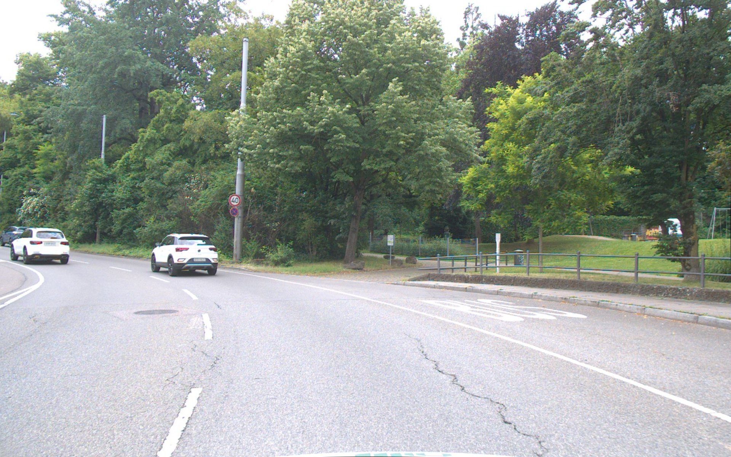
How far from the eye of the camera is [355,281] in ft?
70.2

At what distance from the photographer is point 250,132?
2841 cm

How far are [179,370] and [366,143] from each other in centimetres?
2092

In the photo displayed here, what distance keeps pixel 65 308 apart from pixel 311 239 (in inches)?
789

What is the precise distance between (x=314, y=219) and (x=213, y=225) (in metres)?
5.48

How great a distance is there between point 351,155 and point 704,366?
21412 mm

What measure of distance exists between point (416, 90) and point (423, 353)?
20.2 m

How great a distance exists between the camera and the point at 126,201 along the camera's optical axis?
40.4 m

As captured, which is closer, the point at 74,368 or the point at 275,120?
the point at 74,368

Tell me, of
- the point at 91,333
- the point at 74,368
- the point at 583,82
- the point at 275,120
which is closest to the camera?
the point at 74,368

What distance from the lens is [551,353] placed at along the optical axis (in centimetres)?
776

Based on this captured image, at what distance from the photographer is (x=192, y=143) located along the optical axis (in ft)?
132

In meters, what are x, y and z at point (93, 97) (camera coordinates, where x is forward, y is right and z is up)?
(47.35, -21.42, 9.35)

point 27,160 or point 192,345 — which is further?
point 27,160

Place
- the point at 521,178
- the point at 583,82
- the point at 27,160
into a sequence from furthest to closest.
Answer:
the point at 27,160 → the point at 521,178 → the point at 583,82

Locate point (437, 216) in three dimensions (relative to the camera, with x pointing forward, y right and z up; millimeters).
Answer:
(61812, 6638, 753)

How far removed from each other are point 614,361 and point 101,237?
43421 mm

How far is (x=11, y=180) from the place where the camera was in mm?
59094

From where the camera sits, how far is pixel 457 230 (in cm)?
6024

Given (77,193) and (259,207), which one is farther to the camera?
(77,193)

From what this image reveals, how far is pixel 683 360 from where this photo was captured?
7267 millimetres

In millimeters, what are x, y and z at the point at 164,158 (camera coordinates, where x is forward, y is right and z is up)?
(39472, -13315, 4081)

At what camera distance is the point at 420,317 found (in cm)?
1154
